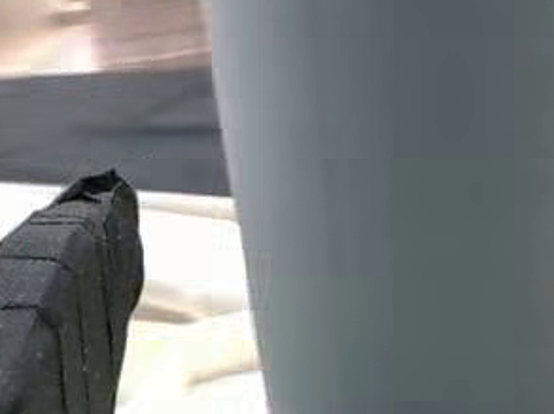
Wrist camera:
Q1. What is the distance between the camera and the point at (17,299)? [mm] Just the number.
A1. 73

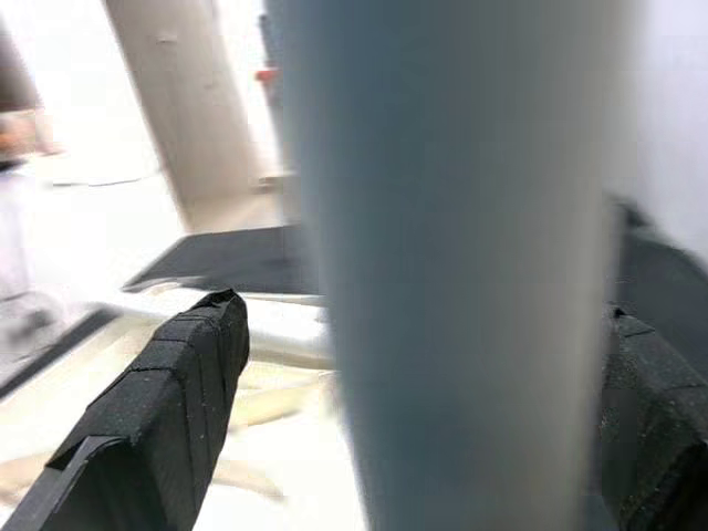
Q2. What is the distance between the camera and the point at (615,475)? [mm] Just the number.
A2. 73

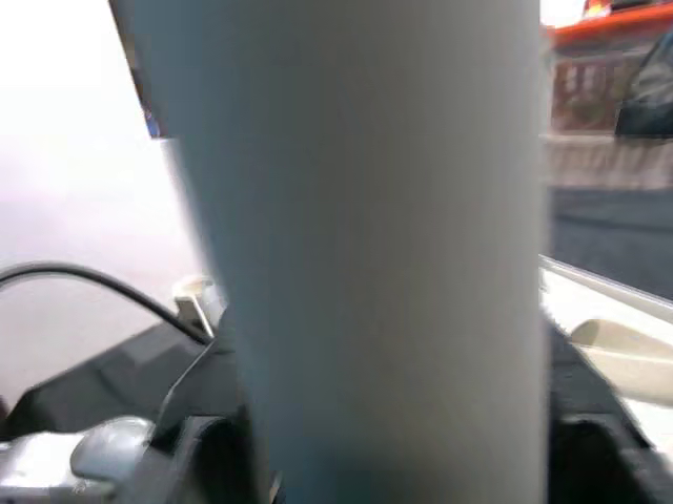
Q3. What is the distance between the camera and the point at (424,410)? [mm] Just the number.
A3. 59

